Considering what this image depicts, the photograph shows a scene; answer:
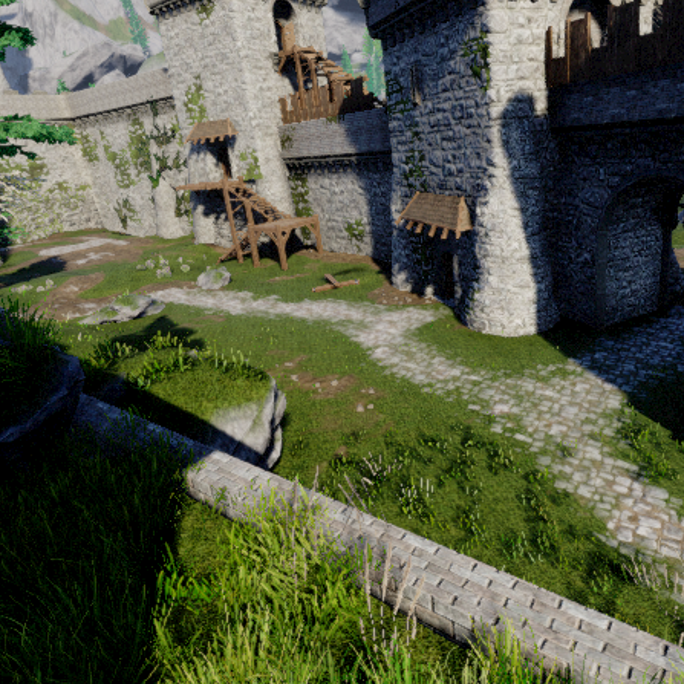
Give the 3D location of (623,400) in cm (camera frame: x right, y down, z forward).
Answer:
(864, 176, 1433)

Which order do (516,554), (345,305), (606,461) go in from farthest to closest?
(345,305)
(606,461)
(516,554)

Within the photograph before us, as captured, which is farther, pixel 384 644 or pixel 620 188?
pixel 620 188

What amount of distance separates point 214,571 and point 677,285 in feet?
83.9

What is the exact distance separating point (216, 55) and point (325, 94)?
1036 centimetres

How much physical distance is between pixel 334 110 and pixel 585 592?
32.6 meters

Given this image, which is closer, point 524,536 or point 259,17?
point 524,536

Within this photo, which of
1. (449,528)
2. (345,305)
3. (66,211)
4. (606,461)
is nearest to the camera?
(449,528)

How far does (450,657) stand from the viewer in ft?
12.9

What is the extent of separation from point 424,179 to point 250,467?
68.7 ft

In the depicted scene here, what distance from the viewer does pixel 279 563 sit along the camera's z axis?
4.60 m

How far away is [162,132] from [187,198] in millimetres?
6885

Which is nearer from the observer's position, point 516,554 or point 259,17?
point 516,554

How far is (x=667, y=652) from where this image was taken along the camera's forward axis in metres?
3.51

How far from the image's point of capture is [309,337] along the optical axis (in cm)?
2370

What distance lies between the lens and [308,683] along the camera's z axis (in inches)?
151

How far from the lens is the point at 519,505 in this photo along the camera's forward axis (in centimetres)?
1173

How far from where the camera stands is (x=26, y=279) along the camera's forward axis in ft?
142

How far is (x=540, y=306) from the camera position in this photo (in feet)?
67.0

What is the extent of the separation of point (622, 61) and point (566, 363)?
1071cm

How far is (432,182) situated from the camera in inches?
922

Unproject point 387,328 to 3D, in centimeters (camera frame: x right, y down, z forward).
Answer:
(229, -74, 2341)

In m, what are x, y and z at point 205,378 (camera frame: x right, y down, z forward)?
(-3.17, 0.80, 12.32)
